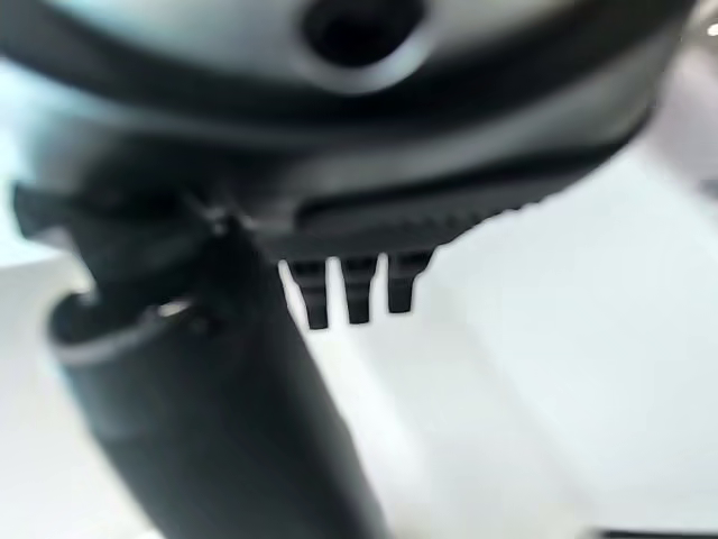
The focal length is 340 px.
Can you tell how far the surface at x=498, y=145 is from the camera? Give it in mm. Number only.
67
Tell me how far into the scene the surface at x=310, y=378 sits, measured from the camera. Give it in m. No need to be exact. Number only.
0.11
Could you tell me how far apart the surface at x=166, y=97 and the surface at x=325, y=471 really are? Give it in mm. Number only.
109
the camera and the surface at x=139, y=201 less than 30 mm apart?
No.
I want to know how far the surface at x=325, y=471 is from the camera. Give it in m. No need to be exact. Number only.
0.11
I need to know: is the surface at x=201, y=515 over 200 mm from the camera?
No.
